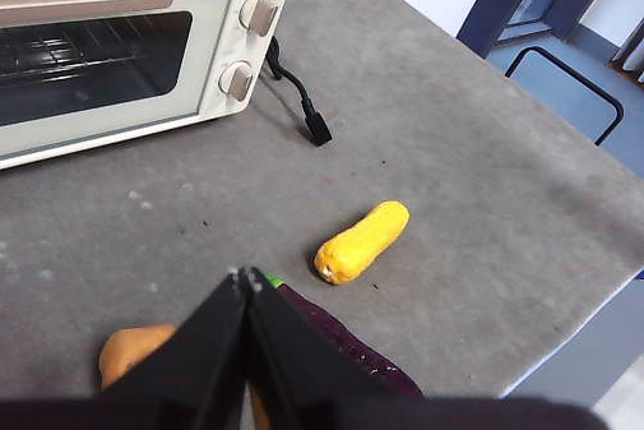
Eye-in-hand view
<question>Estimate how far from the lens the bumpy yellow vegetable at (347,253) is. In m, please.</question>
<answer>0.495 meters</answer>
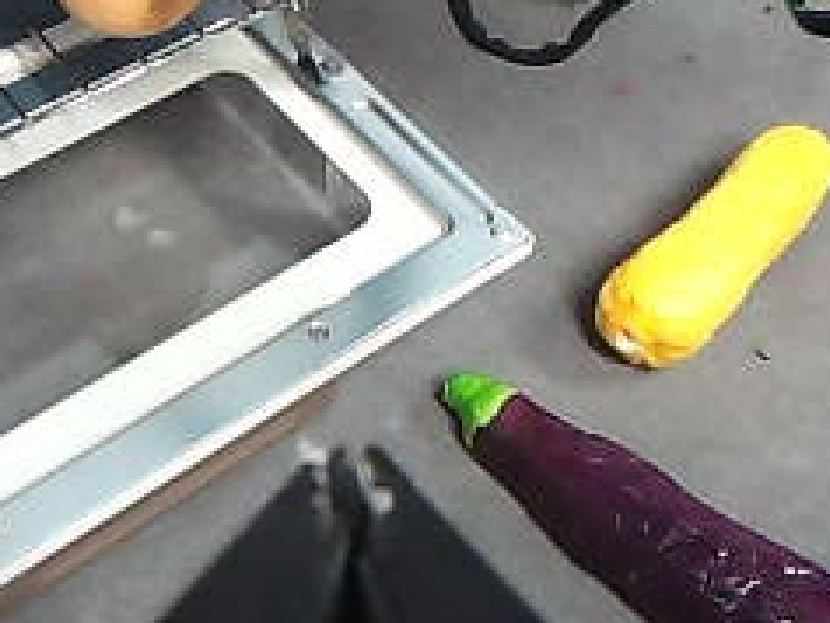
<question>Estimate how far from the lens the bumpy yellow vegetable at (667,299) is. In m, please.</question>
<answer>0.535 meters</answer>
